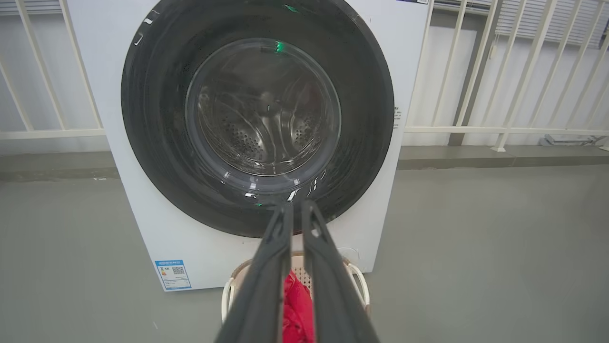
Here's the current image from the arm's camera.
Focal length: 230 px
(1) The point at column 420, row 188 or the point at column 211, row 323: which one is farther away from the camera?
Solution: the point at column 420, row 188
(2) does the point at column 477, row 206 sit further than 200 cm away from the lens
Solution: no
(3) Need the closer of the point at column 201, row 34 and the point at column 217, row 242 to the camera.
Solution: the point at column 201, row 34
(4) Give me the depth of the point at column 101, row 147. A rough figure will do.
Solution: roughly 137 cm
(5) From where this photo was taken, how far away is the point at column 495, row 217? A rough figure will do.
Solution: roughly 91 cm
